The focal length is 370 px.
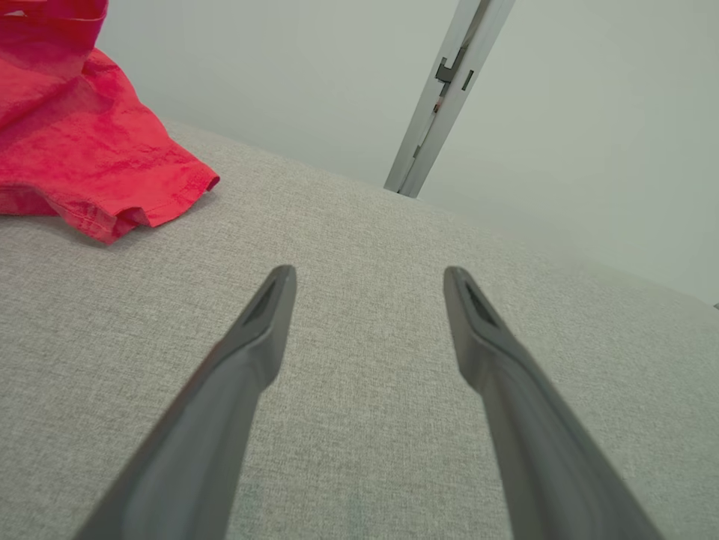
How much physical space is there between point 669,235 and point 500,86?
569 millimetres

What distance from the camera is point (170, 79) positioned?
2.028ft

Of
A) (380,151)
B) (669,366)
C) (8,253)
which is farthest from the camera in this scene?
(380,151)

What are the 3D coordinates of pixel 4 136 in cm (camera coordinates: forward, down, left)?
(21.5, -8.3, 22.2)

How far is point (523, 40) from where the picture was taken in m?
0.589

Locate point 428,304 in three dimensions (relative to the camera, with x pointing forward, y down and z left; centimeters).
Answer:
(28.5, 2.7, -5.4)

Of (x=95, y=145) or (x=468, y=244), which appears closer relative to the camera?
(x=95, y=145)

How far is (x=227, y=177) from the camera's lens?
0.332 meters

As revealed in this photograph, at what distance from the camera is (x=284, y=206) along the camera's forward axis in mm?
323

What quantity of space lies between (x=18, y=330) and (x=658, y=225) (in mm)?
1074

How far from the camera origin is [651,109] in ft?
2.152

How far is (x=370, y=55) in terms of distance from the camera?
60.2 centimetres

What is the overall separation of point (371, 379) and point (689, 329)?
1.482 feet

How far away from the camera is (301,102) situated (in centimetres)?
64.6

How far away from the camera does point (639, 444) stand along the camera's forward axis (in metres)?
0.252

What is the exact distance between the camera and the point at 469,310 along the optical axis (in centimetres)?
8.7

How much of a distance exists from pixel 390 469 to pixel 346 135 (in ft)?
2.015

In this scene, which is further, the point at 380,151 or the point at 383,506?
the point at 380,151

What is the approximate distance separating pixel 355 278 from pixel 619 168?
2.399ft

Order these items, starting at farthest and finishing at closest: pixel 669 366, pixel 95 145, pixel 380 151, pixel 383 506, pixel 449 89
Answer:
pixel 380 151
pixel 449 89
pixel 669 366
pixel 95 145
pixel 383 506

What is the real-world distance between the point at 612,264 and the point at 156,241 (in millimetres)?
989

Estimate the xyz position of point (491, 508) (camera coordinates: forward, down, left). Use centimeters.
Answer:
(18.9, 12.3, -6.8)

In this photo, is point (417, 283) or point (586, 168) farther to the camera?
point (586, 168)
